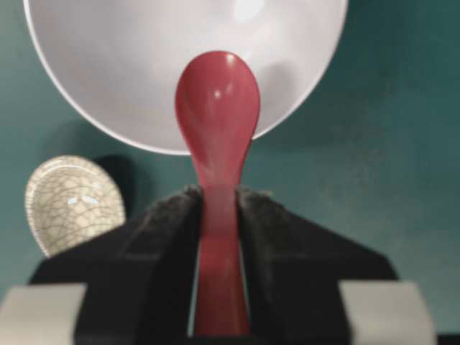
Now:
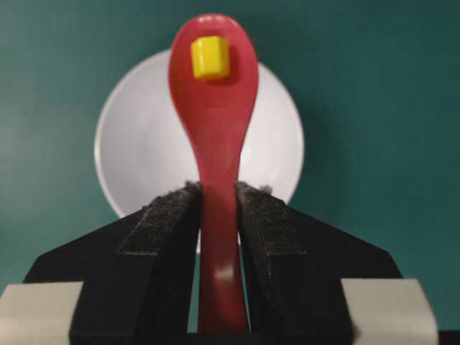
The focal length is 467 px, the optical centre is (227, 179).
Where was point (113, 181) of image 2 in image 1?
[57, 54]
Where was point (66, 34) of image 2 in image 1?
out of view
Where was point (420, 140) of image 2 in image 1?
out of view
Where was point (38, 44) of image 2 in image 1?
out of view
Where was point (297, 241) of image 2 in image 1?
on the gripper
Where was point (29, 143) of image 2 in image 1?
out of view
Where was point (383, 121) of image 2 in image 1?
out of view
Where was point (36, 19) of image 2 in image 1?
out of view
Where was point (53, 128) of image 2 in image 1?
out of view
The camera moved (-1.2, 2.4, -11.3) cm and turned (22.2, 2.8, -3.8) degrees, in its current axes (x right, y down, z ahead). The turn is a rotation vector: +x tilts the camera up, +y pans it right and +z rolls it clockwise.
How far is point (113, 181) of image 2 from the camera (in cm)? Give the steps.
In image 1: (57, 54)
Lens distortion: small
With the camera's turn undone = (57, 54) rotated by (-22.2, -2.8, 3.8) degrees = (39, 226)
Shift in x = 39 − 113 = -74 px
Pixels from centre = 39 − 227 = -188 px
Depth = (focal length × move right − pixels from centre × move ahead) ÷ shift = (467 × (-1.2) − (-188) × (-11.3)) ÷ (-74) = (-560.4 − 2124.4) ÷ (-74) = -2684.8 ÷ (-74) = 36.3 cm
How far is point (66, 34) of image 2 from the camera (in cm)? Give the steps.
In image 1: out of view, so can't triangulate
Depth by eye ≈ 44.7 cm
